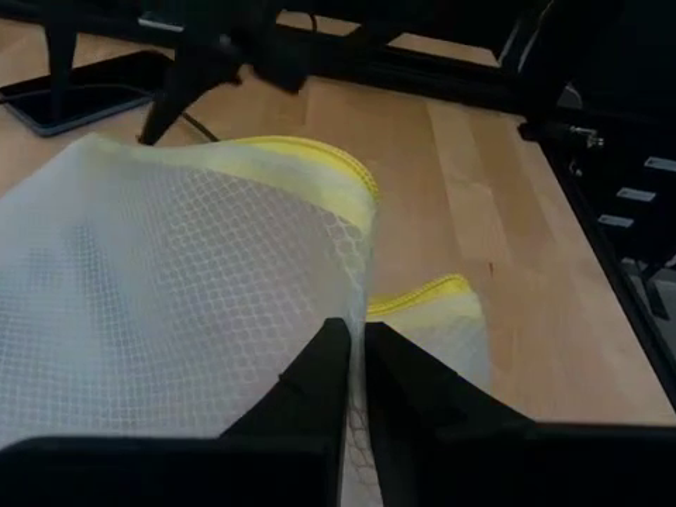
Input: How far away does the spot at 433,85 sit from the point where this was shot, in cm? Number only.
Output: 52.3
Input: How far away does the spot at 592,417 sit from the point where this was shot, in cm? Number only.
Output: 27.7
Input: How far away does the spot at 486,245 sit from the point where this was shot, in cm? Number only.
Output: 36.7
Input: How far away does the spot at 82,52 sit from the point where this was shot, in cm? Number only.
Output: 45.1
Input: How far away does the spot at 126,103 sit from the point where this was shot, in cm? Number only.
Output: 39.3
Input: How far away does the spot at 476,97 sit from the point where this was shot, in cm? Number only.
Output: 53.2
